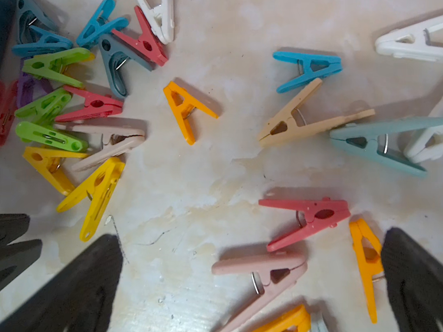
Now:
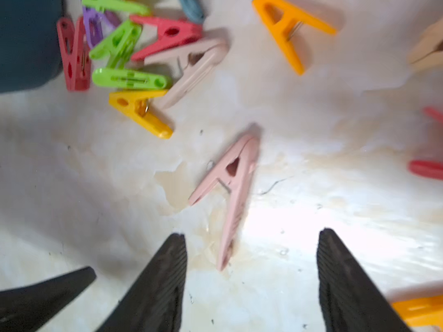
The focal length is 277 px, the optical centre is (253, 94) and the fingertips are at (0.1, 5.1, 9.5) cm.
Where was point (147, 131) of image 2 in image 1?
[53, 187]
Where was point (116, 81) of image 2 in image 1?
[37, 136]
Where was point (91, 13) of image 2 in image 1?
[26, 79]
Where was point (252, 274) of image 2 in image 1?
[130, 326]
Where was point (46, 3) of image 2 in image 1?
out of view
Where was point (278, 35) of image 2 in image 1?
[178, 114]
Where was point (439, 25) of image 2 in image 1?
[273, 119]
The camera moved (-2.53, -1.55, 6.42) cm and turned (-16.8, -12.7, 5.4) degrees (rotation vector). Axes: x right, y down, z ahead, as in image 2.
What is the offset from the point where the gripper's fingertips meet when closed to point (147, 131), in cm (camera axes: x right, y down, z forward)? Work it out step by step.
In image 1: (53, 187)
Lens distortion: small, but non-square pixels can throw off triangulation
Depth: about 20.6 cm
Right of the camera: about -7.9 cm
Down from the camera: about 2.6 cm
From the fingertips = (right, down, depth) - fingertips = (-7.9, 2.6, 20.6) - (0.1, 5.1, 9.5) = (-8.0, -2.5, 11.1) cm
Is that point where the fingertips would close? no
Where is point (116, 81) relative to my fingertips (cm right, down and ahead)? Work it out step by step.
In image 1: (37, 136)
Lens distortion: small, but non-square pixels can throw off triangulation
Depth: about 18.7 cm
Right of the camera = (x - centre x) * depth / focal length = (116 - 253) * 18.7 / 277 = -9.2 cm
Down from the camera = (y - centre y) * depth / focal length = (81 - 94) * 18.7 / 277 = -0.9 cm
From the fingertips = (right, down, depth) - fingertips = (-9.2, -0.9, 18.7) - (0.1, 5.1, 9.5) = (-9.3, -6.0, 9.2) cm
Is that point where the fingertips would close? no
